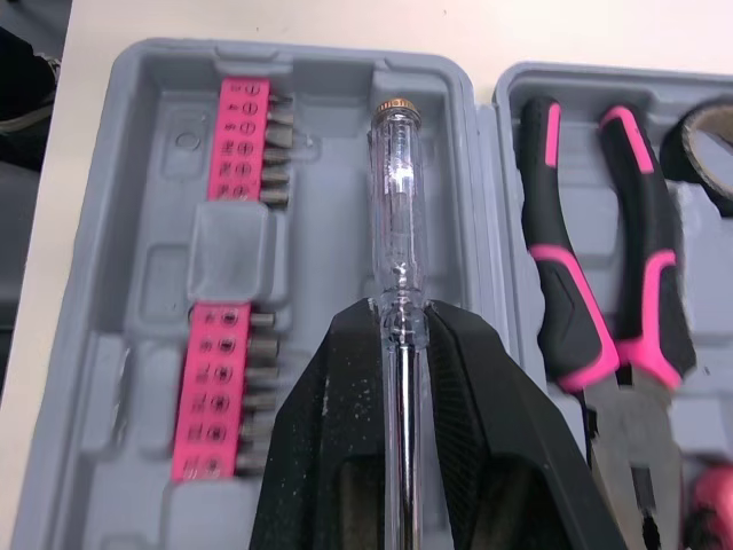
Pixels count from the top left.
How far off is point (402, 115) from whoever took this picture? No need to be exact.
12 centimeters
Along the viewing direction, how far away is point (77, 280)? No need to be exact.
12 centimeters
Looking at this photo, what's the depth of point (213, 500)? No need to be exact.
11 centimeters
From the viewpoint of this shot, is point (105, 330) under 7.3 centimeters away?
No
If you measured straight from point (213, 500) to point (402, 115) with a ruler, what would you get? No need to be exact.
11 centimeters
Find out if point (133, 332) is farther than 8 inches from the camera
No
